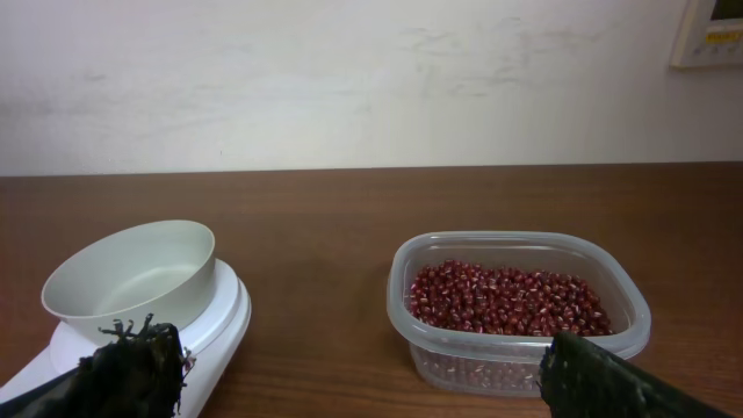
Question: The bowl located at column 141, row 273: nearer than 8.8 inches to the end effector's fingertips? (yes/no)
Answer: no

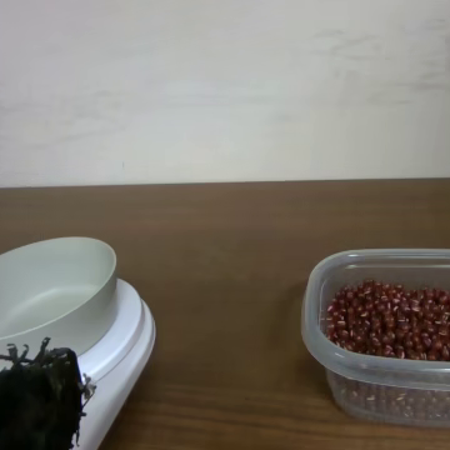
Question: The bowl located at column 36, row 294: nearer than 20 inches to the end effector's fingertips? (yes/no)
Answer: yes

